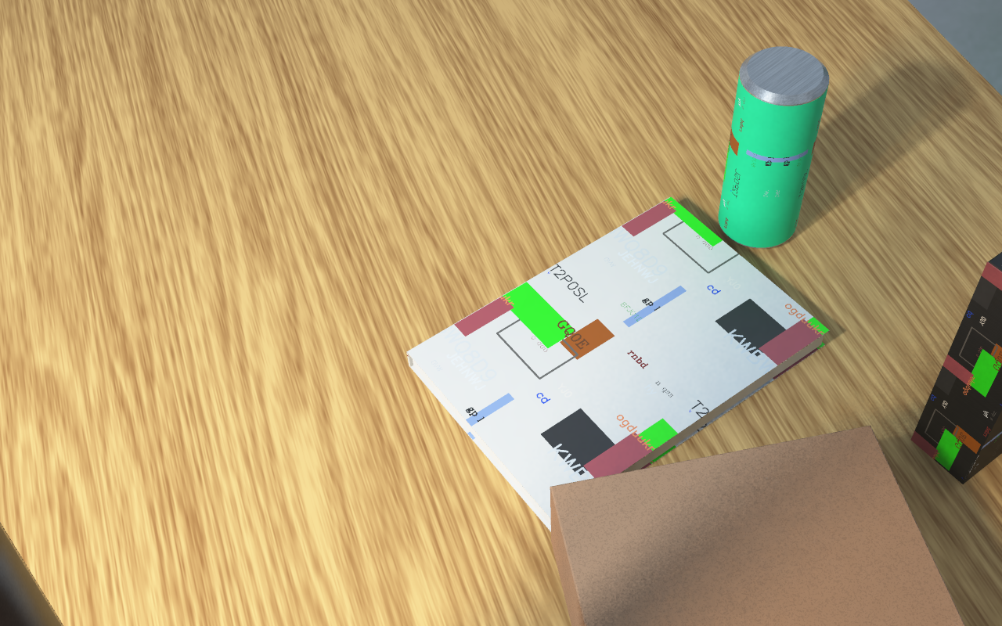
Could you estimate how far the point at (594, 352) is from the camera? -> About 71.1 centimeters
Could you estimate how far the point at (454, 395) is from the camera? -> About 69.5 centimeters
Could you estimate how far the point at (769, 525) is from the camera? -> About 57.9 centimeters
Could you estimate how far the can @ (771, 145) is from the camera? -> About 70.2 centimeters
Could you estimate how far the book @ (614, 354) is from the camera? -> About 71.0 centimeters
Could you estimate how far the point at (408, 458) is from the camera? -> About 68.7 centimeters
